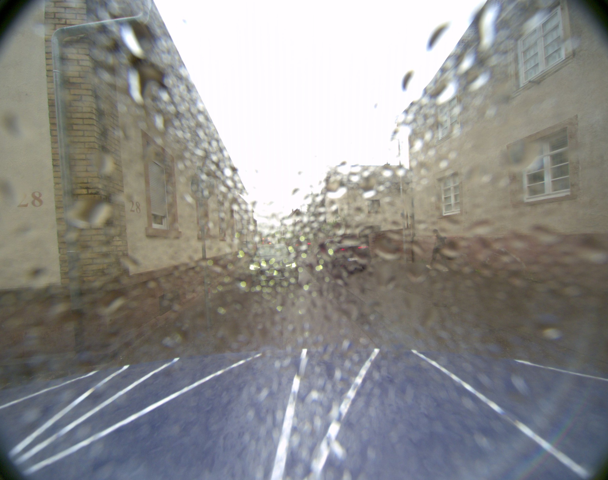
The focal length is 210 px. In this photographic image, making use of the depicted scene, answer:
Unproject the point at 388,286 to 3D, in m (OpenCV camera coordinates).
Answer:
(2.68, 1.40, 6.85)

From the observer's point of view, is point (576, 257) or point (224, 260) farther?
point (224, 260)

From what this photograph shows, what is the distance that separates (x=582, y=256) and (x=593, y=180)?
60.9 inches

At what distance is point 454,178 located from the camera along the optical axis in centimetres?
785

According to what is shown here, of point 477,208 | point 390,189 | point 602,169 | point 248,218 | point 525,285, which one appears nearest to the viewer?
point 602,169

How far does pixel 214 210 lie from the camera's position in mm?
9160

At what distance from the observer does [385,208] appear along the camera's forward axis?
69.7 ft

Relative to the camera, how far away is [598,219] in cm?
421

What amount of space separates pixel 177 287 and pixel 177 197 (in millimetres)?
2352

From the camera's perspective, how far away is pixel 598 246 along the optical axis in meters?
4.21

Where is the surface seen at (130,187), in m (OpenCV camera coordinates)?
(-3.10, -0.98, 3.80)

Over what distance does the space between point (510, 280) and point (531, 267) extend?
0.70m

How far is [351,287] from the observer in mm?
7091

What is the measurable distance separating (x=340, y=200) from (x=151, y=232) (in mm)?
20011

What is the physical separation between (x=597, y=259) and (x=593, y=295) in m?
0.76

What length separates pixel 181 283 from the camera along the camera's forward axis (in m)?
5.48

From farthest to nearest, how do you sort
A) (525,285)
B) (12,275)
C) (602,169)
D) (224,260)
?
(224,260), (525,285), (602,169), (12,275)

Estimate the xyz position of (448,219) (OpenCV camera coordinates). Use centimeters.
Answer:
(538, -86, 800)

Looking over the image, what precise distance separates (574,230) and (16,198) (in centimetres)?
970

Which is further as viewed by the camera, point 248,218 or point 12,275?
point 248,218

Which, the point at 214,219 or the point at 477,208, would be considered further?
the point at 214,219

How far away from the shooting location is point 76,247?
284 cm

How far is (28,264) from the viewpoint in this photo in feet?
9.14
